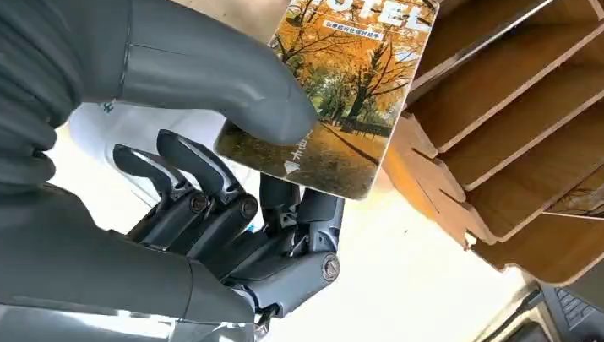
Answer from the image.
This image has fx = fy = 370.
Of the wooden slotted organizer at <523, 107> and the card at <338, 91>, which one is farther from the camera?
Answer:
wooden slotted organizer
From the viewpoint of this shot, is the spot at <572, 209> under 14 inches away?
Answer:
Yes
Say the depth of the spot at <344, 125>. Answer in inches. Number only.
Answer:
5.0
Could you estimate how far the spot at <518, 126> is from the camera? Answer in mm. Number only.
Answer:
182
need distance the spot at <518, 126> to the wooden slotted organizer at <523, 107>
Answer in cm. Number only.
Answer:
1.7
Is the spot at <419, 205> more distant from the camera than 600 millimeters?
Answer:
No
